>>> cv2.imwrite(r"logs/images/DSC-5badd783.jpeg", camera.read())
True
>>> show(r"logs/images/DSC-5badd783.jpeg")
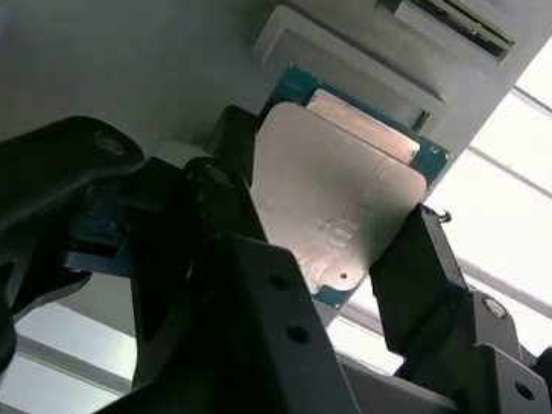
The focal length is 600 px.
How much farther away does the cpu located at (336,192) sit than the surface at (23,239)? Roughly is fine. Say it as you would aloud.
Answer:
Fifty-one millimetres
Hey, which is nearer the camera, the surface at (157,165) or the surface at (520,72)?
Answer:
The surface at (157,165)
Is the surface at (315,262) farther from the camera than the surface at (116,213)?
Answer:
Yes
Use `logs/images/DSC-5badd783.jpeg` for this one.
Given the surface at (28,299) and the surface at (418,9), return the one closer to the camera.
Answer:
The surface at (28,299)
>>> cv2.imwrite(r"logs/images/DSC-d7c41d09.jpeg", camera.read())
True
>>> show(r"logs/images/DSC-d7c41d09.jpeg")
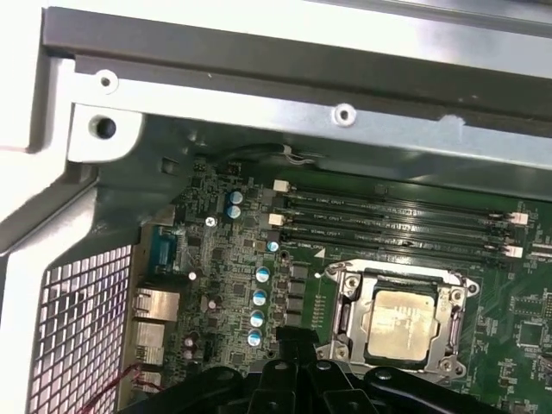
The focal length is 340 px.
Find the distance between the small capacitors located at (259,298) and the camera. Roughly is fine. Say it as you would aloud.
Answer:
Two hundred seventeen millimetres
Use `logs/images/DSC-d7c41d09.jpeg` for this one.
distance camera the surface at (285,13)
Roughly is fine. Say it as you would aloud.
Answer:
Two hundred forty-five millimetres
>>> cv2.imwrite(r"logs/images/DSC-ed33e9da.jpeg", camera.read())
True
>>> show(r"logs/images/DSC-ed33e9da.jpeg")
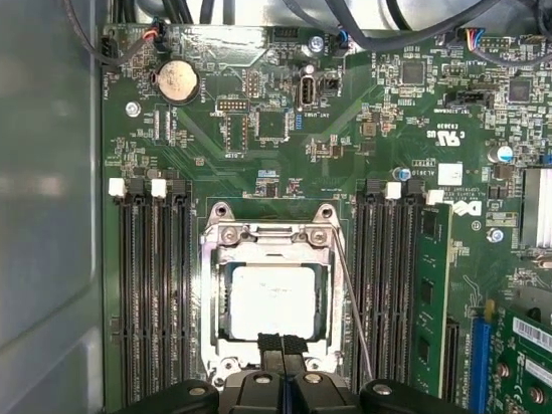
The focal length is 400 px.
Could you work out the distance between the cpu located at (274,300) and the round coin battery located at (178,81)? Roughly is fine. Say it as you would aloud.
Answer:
One hundred twenty-three millimetres
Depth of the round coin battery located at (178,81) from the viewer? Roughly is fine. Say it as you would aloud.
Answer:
One hundred ninety-nine millimetres
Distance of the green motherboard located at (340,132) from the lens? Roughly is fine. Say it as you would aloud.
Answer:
Two hundred fourteen millimetres
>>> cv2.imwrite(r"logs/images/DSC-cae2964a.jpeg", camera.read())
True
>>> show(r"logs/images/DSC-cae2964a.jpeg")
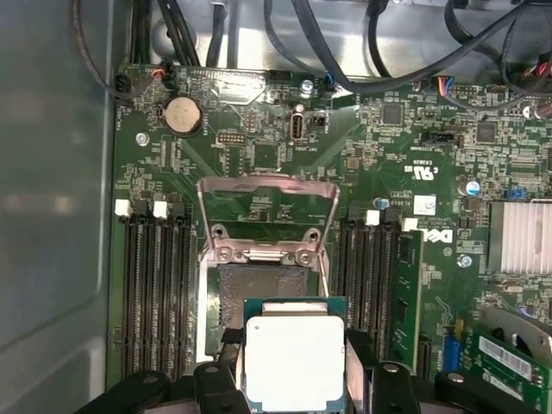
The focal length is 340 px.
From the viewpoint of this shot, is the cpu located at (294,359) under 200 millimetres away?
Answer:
Yes
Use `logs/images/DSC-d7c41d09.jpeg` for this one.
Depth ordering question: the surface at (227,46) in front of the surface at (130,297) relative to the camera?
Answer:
Yes
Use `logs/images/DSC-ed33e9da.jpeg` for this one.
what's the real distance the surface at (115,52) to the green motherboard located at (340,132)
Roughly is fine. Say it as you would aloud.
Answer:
One hundred twenty-five millimetres
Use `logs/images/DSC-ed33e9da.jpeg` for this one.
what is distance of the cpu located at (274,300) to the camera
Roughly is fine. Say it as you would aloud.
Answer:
Two hundred ten millimetres
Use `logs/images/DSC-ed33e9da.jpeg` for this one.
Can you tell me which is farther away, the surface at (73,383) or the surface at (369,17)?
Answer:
The surface at (369,17)
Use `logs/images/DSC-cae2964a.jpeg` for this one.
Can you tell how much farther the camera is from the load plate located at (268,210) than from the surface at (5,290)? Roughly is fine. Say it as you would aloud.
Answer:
Eighty millimetres
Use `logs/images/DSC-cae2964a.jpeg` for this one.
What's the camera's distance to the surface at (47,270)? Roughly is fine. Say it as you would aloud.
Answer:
One hundred forty-seven millimetres
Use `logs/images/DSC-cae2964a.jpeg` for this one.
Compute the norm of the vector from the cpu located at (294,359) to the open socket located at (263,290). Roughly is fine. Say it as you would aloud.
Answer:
Sixty-three millimetres
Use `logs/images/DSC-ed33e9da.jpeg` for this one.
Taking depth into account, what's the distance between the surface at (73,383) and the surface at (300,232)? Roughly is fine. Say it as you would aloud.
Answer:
One hundred thirty-four millimetres
